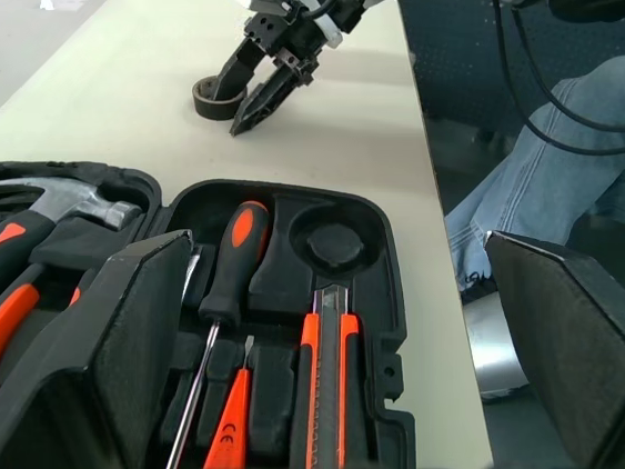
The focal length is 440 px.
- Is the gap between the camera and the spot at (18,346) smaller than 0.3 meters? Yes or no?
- yes
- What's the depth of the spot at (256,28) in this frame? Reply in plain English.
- Close to 0.332 meters.
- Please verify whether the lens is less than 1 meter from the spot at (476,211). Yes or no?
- yes
